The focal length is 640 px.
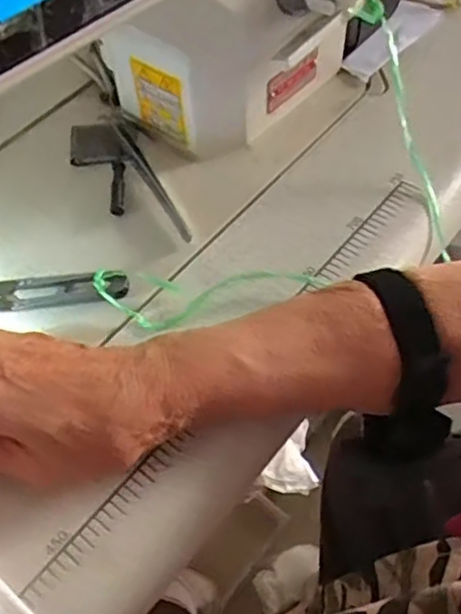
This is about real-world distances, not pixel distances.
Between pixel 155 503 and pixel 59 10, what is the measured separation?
0.23m

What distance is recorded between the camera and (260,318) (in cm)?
32.0

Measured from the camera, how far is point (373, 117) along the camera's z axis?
17.30 inches

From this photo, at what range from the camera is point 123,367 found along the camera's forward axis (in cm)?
29.9

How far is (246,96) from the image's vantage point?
411 millimetres

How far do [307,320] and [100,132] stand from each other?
0.22 metres

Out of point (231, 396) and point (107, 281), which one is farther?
point (107, 281)

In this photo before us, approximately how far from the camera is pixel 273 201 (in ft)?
1.34

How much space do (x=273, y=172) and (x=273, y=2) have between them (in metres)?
0.10

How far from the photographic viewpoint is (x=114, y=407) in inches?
11.37

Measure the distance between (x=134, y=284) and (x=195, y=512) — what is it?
135 millimetres

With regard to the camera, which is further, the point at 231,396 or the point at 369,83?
the point at 369,83

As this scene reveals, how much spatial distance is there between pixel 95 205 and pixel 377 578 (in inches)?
14.78

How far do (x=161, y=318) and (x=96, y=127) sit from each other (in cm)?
16.0

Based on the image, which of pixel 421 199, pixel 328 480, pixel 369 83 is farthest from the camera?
pixel 328 480

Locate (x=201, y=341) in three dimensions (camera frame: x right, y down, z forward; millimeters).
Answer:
(-14, 17, 312)

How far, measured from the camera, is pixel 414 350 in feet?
1.02

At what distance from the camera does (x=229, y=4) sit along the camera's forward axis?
0.35m

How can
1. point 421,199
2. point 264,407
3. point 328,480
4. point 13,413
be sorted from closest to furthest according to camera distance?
point 13,413, point 264,407, point 421,199, point 328,480

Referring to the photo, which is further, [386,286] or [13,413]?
[386,286]

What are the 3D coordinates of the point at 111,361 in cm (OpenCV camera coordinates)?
(-5.6, 2.6, 30.3)

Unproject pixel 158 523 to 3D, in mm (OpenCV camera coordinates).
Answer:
(-35, 105, 308)

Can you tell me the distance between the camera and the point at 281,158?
0.43 m
